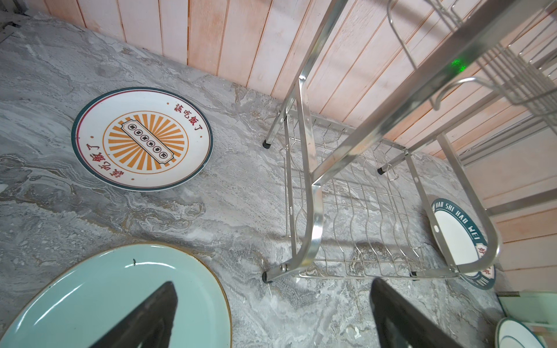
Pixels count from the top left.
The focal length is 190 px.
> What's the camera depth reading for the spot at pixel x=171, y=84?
Around 37.3 centimetres.
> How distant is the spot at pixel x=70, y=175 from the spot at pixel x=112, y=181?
Approximately 5.6 centimetres.
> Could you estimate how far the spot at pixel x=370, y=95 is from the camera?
It's about 50.5 centimetres away.
